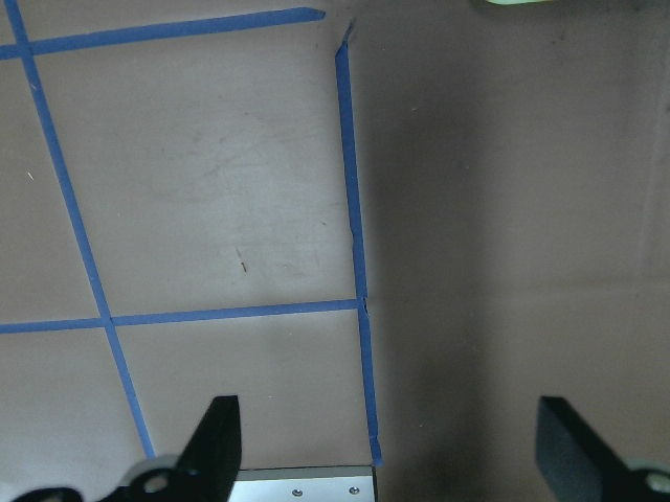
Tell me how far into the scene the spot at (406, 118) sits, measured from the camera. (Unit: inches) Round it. Close to 15 inches.
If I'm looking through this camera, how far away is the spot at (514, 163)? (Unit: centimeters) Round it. Roughly 39 centimeters from the viewpoint.
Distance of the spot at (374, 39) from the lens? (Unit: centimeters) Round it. Roughly 36 centimeters from the viewpoint.
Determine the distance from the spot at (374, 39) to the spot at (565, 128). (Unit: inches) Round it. approx 6 inches
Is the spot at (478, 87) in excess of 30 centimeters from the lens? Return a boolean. True
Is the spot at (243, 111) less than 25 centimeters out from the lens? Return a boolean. False
